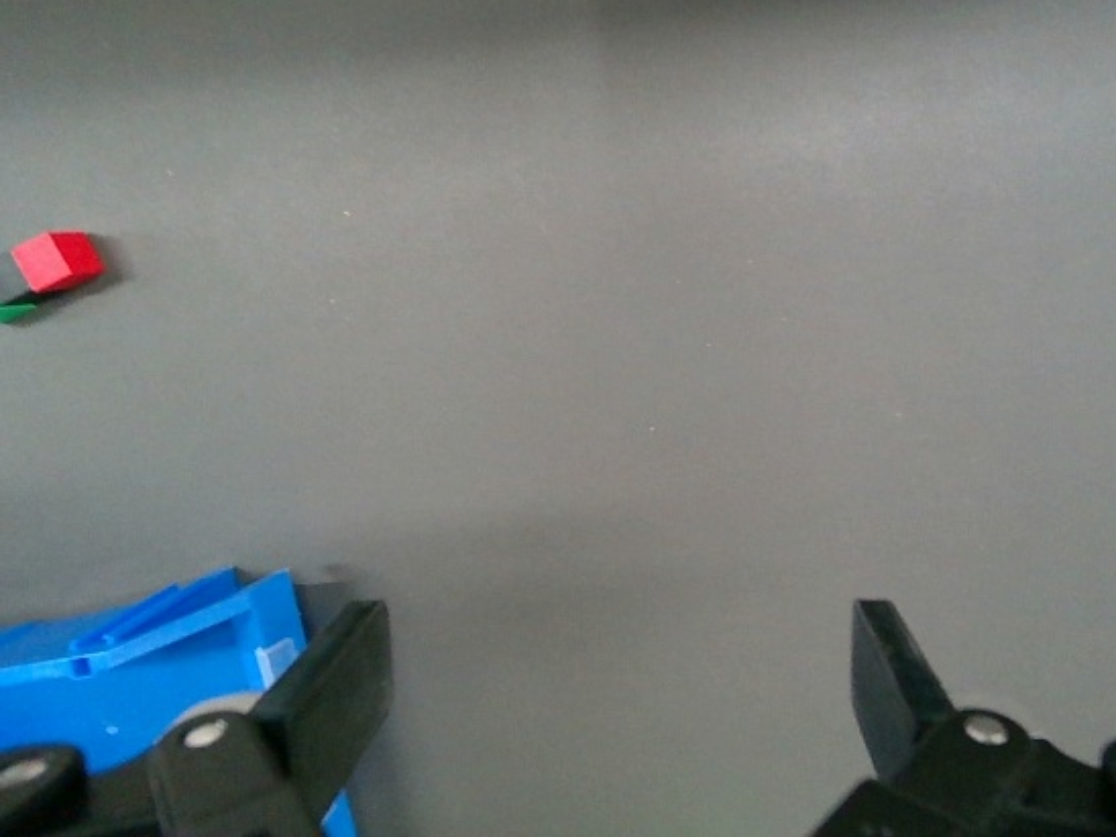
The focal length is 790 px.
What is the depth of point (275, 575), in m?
0.615
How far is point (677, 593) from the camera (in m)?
0.622
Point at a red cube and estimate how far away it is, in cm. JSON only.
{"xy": [56, 261], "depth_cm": 59.6}
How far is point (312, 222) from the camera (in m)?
0.614
